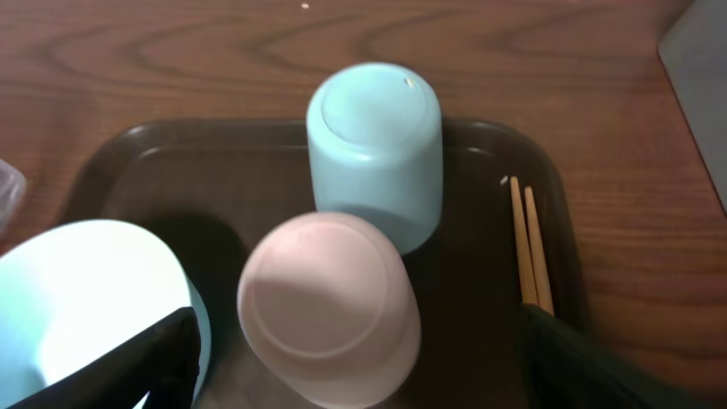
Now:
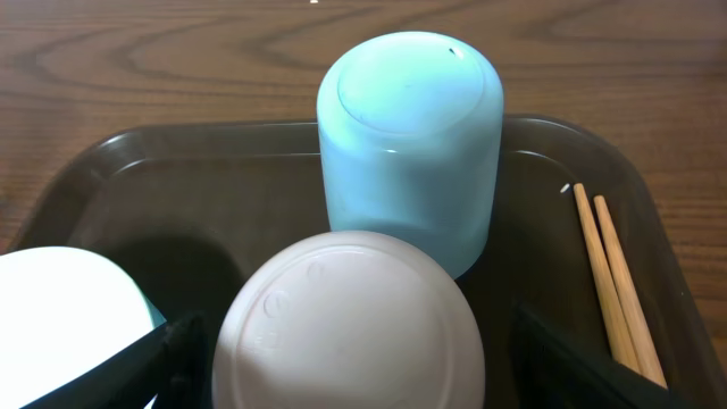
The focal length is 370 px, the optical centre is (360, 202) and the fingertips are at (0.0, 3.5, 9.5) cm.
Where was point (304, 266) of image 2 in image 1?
[297, 236]
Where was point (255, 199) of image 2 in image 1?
[254, 183]
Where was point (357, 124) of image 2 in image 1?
[335, 137]
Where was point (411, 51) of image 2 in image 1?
[376, 82]
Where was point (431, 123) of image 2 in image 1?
[388, 137]
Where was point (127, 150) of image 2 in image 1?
[145, 140]
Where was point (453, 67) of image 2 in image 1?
[405, 95]
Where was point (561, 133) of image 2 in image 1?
[503, 135]
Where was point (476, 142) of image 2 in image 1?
[421, 152]
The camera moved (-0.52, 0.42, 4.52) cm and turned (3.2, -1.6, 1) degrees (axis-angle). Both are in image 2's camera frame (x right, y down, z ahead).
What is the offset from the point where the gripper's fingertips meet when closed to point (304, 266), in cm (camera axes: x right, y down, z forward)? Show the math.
Match in image 1: (297, 236)
Lens distortion: small
Corrected for the turn = (297, 236) rotated by (-3.2, 1.6, -1) degrees = (308, 258)
Parallax in y = 258 − 266 = -8 px, too small to triangulate
Estimated depth ≈ 8.2 cm
Right of the camera = (x − centre x) × depth / focal length = (304 − 360) × 8.2 / 370 = -1.2 cm
Down from the camera = (y − centre y) × depth / focal length = (266 − 202) × 8.2 / 370 = 1.4 cm
Offset = (right, down, depth) − fingertips = (-1.2, 1.4, 8.2) − (0.0, 3.5, 9.5) = (-1.2, -2.1, -1.3) cm
Between the fingers? no
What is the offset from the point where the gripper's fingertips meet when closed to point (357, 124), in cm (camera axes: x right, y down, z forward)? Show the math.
Match in image 1: (335, 137)
Lens distortion: small
Corrected for the turn = (335, 137) rotated by (-3.2, 1.6, -1) degrees = (345, 159)
Parallax in y = 159 − 124 = 35 px
Pixels from centre = 159 − 202 = -43 px
Depth = (focal length × move down − pixels from centre × move ahead) / parallax = (370 × 0.42 − (-43) × 4.52) / 35 = (155.4 − (-194.36)) / 35 = 349.76 / 35 = 10.0 cm
Right of the camera = (x − centre x) × depth / focal length = (357 − 360) × 10.0 / 370 = -0.1 cm
Down from the camera = (y − centre y) × depth / focal length = (124 − 202) × 10.0 / 370 = -2.1 cm
Offset = (right, down, depth) − fingertips = (-0.1, -2.1, 10.0) − (0.0, 3.5, 9.5) = (-0.1, -5.6, 0.5) cm
Between the fingers? no
